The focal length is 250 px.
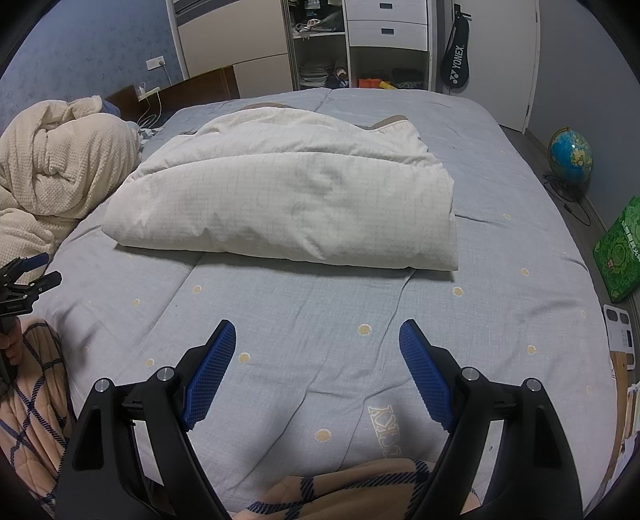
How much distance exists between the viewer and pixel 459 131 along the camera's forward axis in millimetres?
550

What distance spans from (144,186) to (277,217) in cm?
25.8

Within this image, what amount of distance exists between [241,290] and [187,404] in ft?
0.78

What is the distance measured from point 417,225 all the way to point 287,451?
0.854ft

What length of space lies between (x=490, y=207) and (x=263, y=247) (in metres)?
0.38

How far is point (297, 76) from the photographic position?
1353mm

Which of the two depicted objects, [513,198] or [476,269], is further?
[513,198]

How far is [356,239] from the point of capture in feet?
0.87

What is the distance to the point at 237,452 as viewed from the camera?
0.17m

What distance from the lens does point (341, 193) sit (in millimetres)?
259

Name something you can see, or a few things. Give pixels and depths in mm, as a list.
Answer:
- folded white duvet (288,200): 268 mm

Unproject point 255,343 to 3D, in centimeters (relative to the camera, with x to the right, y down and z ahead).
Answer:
(-6.9, 9.0, 24.7)

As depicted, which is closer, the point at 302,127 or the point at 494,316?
the point at 494,316

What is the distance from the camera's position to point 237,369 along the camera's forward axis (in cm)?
22.8

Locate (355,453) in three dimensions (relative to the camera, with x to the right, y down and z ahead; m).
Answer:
(0.032, 0.172, 0.167)

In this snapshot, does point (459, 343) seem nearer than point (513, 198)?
Yes

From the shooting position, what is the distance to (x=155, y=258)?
0.34 meters

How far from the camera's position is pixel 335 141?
10.68 inches
